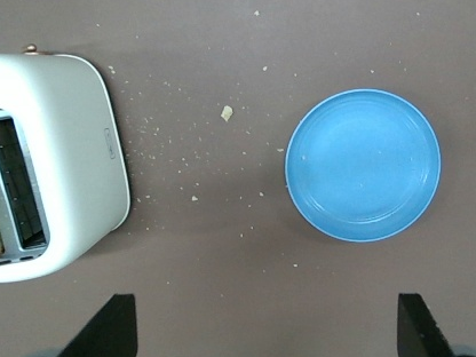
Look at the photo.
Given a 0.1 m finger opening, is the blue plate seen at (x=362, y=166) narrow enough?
no

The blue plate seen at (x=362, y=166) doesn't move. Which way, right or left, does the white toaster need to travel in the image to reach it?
right

